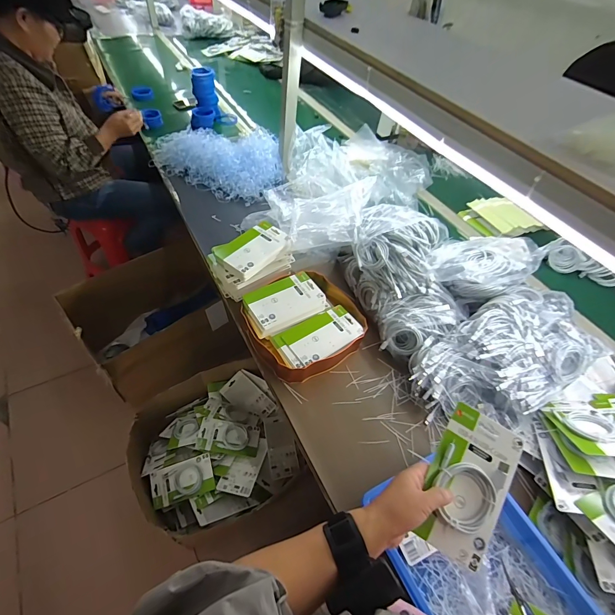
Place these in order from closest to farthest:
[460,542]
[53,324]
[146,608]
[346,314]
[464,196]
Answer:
[146,608] < [460,542] < [346,314] < [464,196] < [53,324]

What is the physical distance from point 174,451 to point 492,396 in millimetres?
886

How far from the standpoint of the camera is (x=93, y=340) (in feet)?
4.63

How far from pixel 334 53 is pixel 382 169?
47.2 centimetres

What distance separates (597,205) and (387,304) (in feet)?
1.33

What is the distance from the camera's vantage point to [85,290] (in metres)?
1.36

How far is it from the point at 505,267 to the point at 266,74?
185.8 centimetres

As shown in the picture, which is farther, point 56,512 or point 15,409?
point 15,409

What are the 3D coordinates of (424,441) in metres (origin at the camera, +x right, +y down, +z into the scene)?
(0.247, 0.287, 0.685)

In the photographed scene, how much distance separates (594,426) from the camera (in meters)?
0.61

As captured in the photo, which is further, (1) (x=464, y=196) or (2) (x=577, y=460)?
(1) (x=464, y=196)

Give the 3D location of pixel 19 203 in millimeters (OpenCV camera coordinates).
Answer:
(-1157, -413, 1321)

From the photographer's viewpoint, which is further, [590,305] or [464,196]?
[464,196]

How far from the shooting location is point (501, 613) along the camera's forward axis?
491 millimetres

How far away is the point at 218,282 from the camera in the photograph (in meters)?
0.88

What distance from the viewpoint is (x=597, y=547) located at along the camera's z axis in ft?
1.73

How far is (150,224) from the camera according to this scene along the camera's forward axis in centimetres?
166.0

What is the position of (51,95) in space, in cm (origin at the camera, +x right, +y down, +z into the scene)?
(-86.7, -71.1, 113.7)

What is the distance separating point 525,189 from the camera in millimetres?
578

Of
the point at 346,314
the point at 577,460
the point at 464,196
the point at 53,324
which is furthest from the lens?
the point at 53,324

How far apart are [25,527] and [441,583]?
4.572 feet

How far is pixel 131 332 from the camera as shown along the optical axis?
155.3 cm

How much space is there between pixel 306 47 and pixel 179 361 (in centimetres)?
111.6
